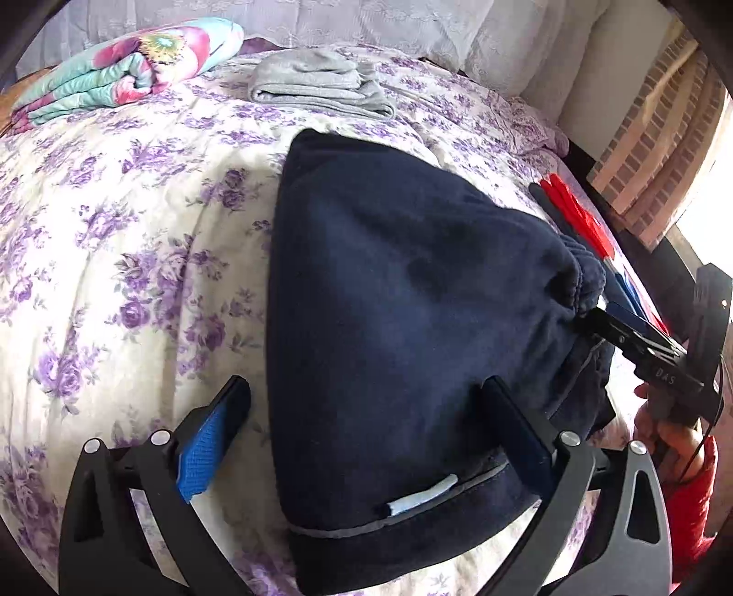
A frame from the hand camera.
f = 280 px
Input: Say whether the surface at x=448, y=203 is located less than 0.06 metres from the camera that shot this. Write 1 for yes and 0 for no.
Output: 0
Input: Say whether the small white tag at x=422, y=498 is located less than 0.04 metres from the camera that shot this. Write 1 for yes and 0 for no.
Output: 0
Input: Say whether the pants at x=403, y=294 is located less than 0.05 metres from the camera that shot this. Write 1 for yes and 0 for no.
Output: 0
